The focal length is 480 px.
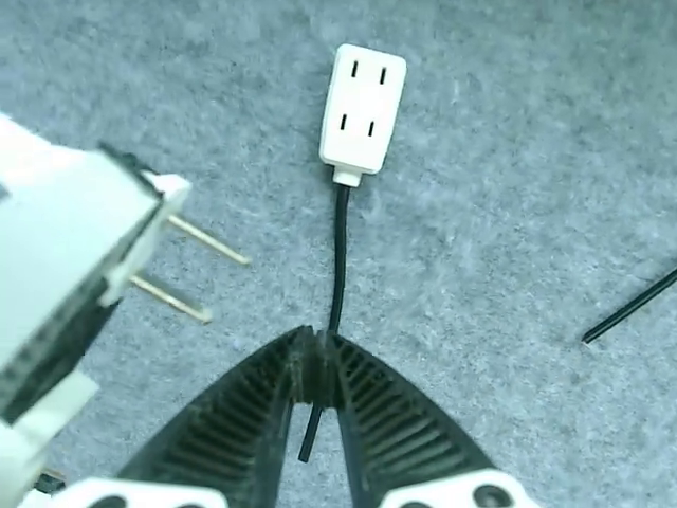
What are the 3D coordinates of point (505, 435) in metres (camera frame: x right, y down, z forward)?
(0.073, 0.086, 0.229)

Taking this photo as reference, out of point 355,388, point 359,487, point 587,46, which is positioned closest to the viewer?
point 359,487

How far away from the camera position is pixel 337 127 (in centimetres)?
19.9

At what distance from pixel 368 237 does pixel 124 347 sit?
0.424 feet

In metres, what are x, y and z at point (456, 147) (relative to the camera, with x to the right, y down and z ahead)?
(0.048, -0.049, 0.217)

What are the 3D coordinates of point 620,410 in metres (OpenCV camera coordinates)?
(0.127, 0.073, 0.225)

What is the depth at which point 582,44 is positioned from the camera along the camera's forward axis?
21.2cm

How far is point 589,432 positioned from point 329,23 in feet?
0.74

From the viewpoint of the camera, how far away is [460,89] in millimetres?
215

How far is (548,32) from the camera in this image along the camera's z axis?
0.21 m

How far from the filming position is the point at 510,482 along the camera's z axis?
0.08 meters

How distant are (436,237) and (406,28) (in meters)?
0.10

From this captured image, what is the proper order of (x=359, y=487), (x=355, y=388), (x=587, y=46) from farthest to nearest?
(x=587, y=46) → (x=355, y=388) → (x=359, y=487)

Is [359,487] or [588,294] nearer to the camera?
[359,487]

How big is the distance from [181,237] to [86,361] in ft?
0.25

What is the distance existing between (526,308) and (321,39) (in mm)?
154

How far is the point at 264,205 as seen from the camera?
0.22m

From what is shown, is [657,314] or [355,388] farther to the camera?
[657,314]

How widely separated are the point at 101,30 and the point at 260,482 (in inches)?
8.68

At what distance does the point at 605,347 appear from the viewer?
0.731 ft

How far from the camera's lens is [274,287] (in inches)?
8.90

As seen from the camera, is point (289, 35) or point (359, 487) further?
point (289, 35)

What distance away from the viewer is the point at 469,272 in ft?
0.73
